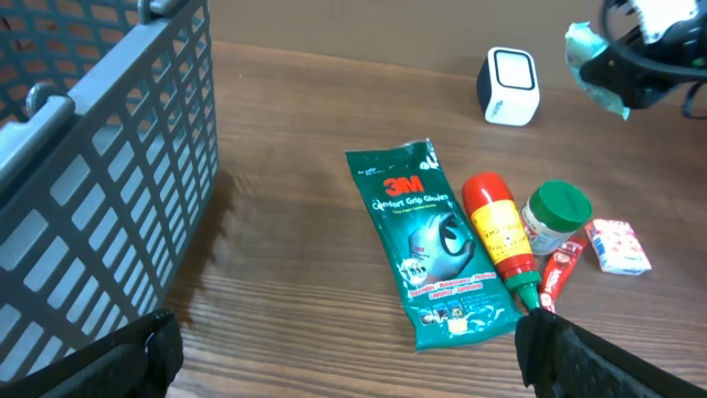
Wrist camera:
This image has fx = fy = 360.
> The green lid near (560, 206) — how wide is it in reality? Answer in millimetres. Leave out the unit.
63
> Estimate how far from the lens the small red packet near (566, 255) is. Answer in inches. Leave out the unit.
18.4
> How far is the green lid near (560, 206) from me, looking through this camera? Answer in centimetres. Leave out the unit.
42.5
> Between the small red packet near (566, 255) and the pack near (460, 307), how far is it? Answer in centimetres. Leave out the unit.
18.6
